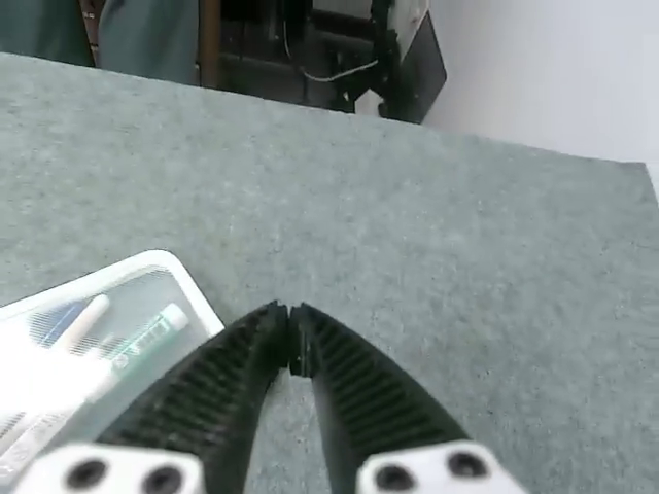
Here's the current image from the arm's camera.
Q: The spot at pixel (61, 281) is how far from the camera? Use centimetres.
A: 35.0 centimeters
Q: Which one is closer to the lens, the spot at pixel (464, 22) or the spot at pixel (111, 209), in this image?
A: the spot at pixel (111, 209)
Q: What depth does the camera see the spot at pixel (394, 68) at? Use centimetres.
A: 135.5 centimeters
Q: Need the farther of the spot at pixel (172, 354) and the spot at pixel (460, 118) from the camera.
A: the spot at pixel (460, 118)
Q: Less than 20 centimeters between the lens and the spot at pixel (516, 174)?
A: no
